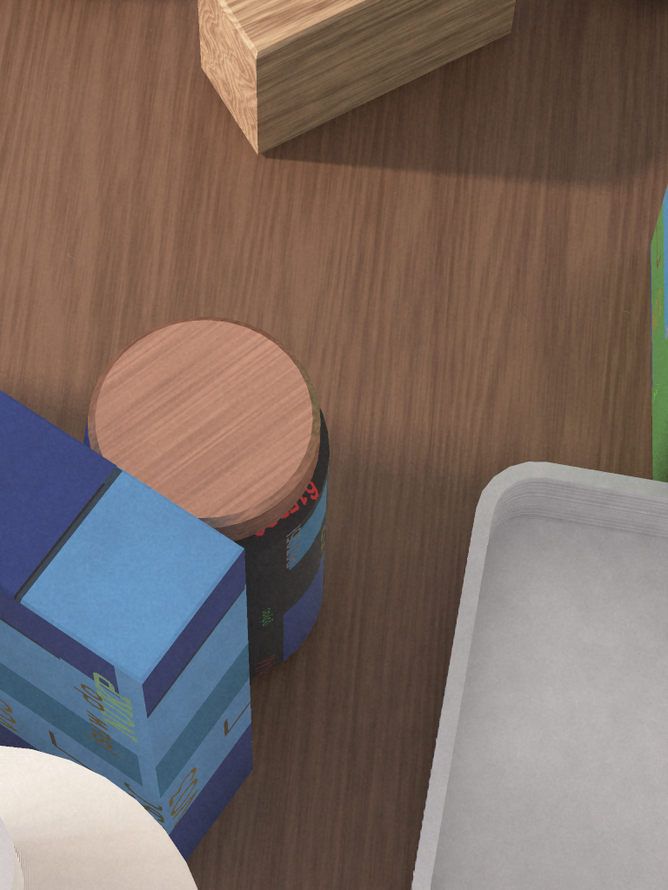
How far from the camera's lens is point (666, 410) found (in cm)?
73.6

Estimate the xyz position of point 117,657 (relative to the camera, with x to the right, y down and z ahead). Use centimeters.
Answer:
(-4.7, 4.6, 55.3)

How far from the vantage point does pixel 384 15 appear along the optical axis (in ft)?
2.524

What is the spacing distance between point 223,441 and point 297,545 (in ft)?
0.135

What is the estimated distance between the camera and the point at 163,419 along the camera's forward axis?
0.633 meters

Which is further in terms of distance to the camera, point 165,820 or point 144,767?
point 165,820

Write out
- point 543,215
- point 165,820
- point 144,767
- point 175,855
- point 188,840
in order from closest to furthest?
point 175,855
point 144,767
point 165,820
point 188,840
point 543,215

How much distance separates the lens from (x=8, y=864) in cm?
39.5

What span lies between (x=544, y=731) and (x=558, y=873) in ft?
0.136

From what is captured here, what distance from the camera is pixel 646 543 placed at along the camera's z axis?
0.750 meters

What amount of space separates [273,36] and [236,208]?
0.214 feet

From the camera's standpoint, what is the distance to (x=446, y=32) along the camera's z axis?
800 mm

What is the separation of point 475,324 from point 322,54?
3.74 inches

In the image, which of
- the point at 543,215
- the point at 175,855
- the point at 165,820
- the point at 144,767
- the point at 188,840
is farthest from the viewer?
the point at 543,215

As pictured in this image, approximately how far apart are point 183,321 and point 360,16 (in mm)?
160

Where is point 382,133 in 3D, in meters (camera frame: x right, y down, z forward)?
(0.015, -0.100, 0.809)

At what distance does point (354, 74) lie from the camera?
2.596 feet

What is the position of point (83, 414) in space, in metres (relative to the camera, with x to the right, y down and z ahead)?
(-0.076, -0.009, 0.767)

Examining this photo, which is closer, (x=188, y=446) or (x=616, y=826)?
(x=188, y=446)

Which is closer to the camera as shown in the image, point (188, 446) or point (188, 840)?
point (188, 446)

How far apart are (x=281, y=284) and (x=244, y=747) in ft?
0.531

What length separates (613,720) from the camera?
0.728 metres

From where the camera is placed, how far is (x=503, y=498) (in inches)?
28.66
